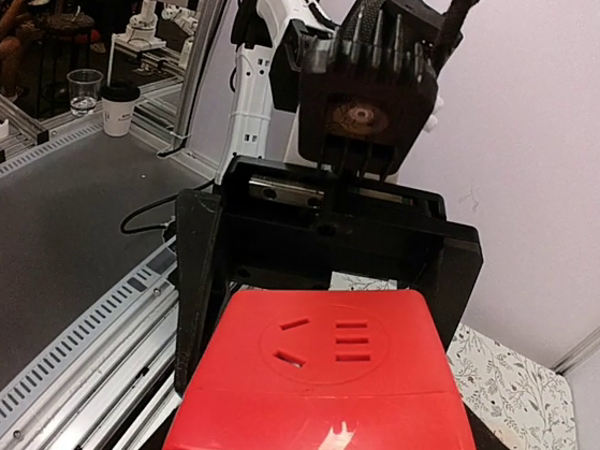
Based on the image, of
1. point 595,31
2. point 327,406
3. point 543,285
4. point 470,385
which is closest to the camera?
point 327,406

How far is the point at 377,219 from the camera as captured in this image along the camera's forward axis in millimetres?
145

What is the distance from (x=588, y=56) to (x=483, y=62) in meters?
0.18

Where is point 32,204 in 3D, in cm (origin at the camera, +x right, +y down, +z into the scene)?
(-44.9, -3.2, 50.2)

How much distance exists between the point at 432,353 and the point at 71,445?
16.08 inches

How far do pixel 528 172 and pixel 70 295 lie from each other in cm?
73.2

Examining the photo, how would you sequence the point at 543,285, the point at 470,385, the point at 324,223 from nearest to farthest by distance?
the point at 324,223 < the point at 470,385 < the point at 543,285

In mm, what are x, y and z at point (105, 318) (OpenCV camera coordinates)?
(-255, 123, 425)

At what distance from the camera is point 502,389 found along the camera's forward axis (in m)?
0.56

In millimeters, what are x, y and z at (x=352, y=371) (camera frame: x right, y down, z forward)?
(11, 31, 72)

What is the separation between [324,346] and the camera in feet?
0.27

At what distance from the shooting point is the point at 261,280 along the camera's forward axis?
0.605ft

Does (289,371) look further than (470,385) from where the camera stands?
No

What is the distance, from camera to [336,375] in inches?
2.81

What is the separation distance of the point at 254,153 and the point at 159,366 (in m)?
0.30

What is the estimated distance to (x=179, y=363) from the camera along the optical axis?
0.12 metres

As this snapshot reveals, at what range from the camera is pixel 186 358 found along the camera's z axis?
12.0 cm

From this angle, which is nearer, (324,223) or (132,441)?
(324,223)

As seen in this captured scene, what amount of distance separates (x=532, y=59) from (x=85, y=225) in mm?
754

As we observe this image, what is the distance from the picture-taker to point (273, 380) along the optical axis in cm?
7.0

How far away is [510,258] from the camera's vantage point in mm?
617

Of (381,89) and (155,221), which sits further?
(155,221)

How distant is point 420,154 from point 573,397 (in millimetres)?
641
